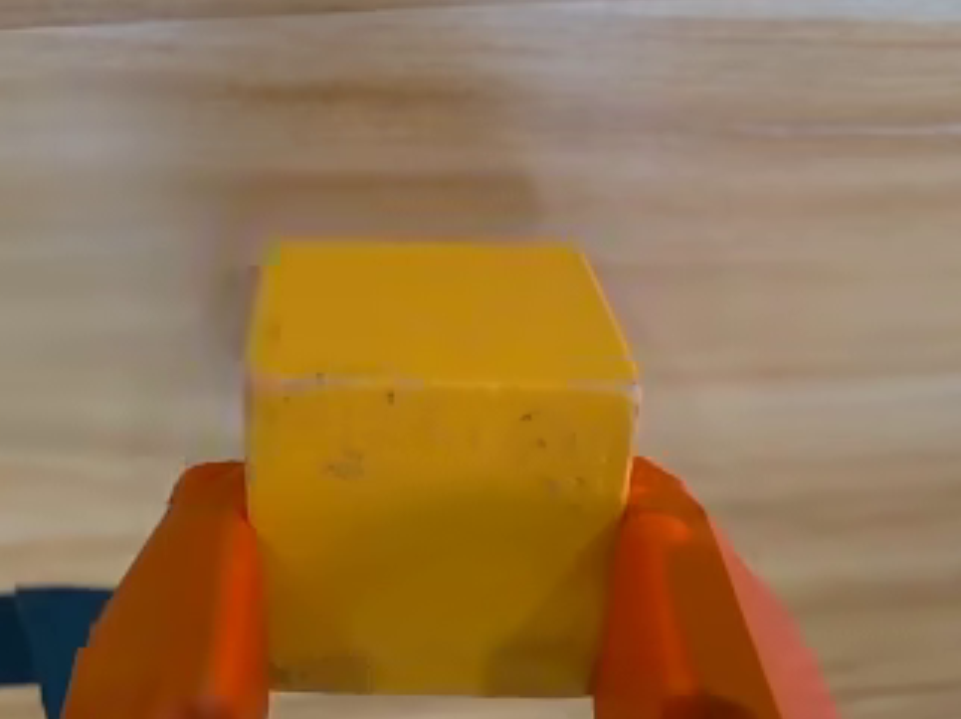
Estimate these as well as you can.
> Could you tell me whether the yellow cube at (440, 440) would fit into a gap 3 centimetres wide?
No
